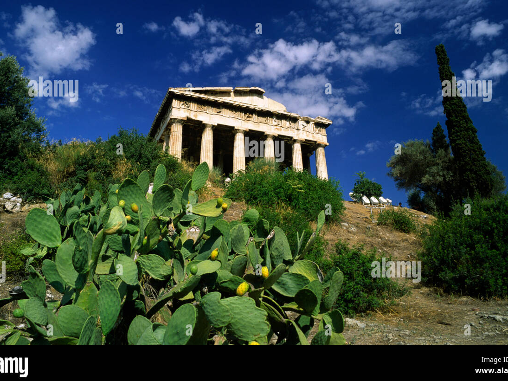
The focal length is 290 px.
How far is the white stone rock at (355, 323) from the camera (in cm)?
490.2
